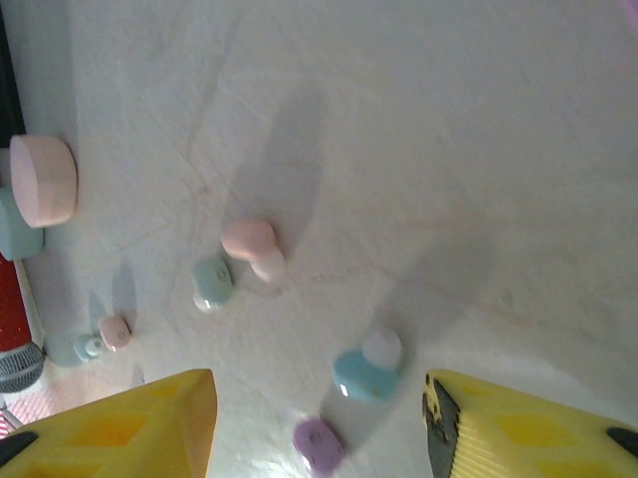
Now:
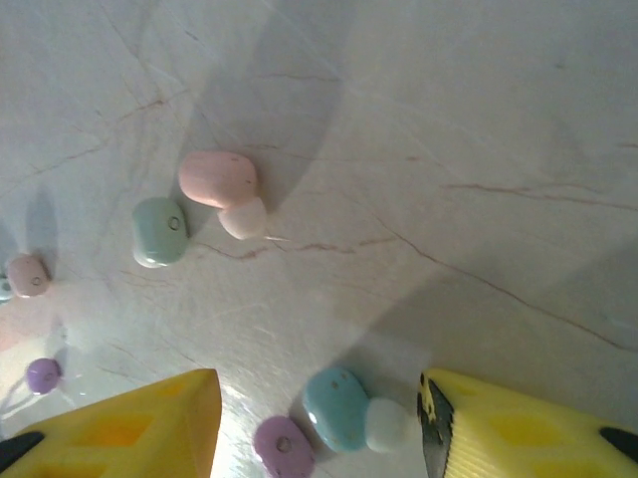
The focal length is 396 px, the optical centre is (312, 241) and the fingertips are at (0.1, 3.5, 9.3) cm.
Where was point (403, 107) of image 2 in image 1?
[359, 178]
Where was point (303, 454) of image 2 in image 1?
[332, 446]
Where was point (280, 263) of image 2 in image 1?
[298, 295]
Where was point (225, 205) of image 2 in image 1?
[256, 257]
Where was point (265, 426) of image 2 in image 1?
[301, 427]
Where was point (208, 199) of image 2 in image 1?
[244, 254]
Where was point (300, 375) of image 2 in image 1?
[324, 382]
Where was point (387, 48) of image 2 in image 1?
[344, 142]
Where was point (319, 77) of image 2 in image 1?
[306, 163]
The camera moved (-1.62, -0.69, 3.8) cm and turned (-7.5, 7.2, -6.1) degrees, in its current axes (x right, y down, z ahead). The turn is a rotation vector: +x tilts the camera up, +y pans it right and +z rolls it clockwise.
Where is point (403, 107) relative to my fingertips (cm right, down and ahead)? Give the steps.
Same point in image 1: (359, 178)
Lens distortion: small
With the camera's turn undone = (359, 178) rotated by (7.5, -7.2, 6.1) degrees = (319, 127)
Disparity in x = 319 − 403 = -84 px
Pixels from centre = 319 − 312 = 7 px
Depth = (focal length × move right − pixels from centre × move ahead) ÷ disparity = (396 × (-1.62) − 7 × 3.8) ÷ (-84) = (-641.52 − 26.6) ÷ (-84) = -668.12 ÷ (-84) = 8.0 cm
Right of the camera = (x − centre x) × depth ÷ focal length = (403 − 312) × 8.0 ÷ 396 = 1.8 cm
Down from the camera = (y − centre y) × depth ÷ focal length = (107 − 241) × 8.0 ÷ 396 = -2.7 cm
Offset = (right, down, depth) − fingertips = (1.8, -2.7, 8.0) − (0.1, 3.5, 9.3) = (1.7, -6.2, -1.3) cm
Between the fingers? no
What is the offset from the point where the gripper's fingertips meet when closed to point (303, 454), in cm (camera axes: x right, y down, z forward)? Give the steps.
Same point in image 1: (332, 446)
Lens distortion: small
With the camera's turn undone = (332, 446) rotated by (7.5, -7.2, 6.1) degrees = (264, 383)
Disparity in y = 383 − 454 = -71 px
Pixels from centre = 383 − 241 = 142 px
Depth = (focal length × move down − pixels from centre × move ahead) ÷ disparity = (396 × (-0.69) − 142 × 3.8) ÷ (-71) = (-273.24 − 539.6) ÷ (-71) = -812.84 ÷ (-71) = 11.4 cm
Right of the camera = (x − centre x) × depth ÷ focal length = (303 − 312) × 11.4 ÷ 396 = -0.3 cm
Down from the camera = (y − centre y) × depth ÷ focal length = (454 − 241) × 11.4 ÷ 396 = 6.1 cm
Offset = (right, down, depth) − fingertips = (-0.3, 6.1, 11.4) − (0.1, 3.5, 9.3) = (-0.4, 2.6, 2.1) cm
Between the fingers? no
